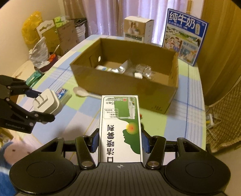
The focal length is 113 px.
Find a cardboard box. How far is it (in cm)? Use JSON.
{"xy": [124, 84], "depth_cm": 31.2}
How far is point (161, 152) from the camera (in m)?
0.07
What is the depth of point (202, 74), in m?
0.68
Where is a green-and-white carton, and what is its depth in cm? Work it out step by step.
Pixel: (120, 128)
Edges: (99, 129), (140, 129)
Apparent size = 140 - 99 = 41 px
True size ~ 4.7 cm
Distance = focal length * true size / apparent size = 113 * 4.7 / 41 = 13.0 cm
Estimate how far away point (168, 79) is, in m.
0.45
